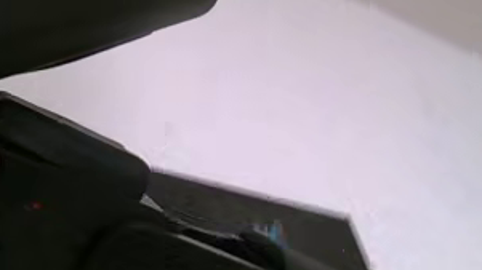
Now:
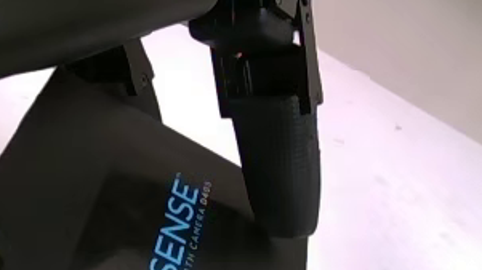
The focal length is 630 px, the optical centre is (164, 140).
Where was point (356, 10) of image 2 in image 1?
out of view
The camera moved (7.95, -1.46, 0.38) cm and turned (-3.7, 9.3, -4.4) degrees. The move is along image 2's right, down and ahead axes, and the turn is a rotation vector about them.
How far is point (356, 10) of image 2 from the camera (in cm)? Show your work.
Same point in image 1: out of view, so can't triangulate
Depth by eye ≈ 51.8 cm
